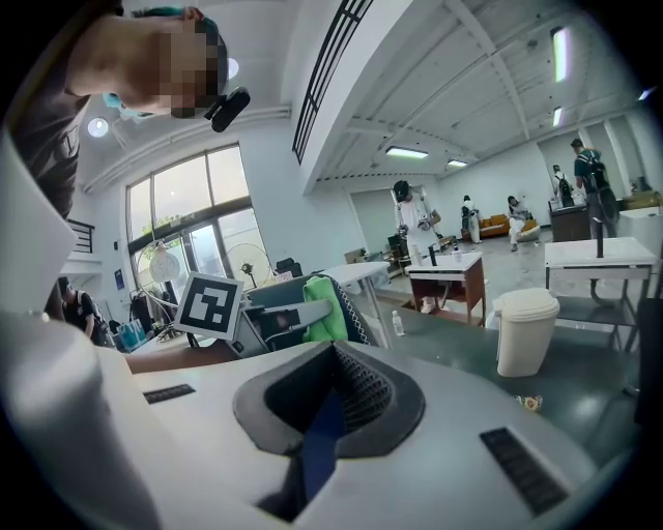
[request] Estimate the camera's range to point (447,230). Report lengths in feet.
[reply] 16.5
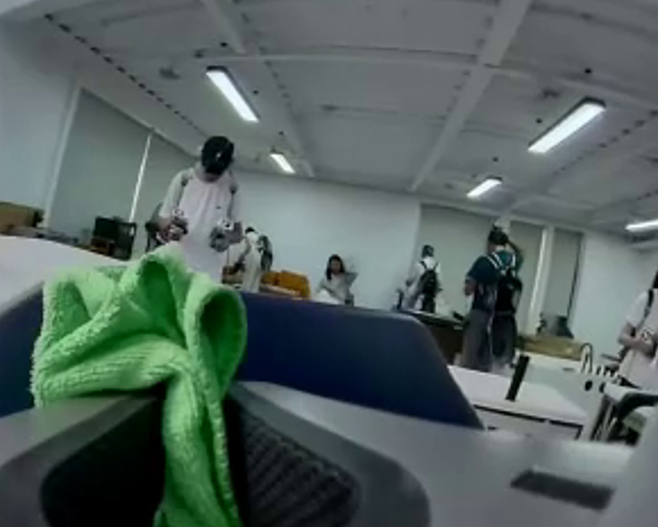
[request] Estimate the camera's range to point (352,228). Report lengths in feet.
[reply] 18.3
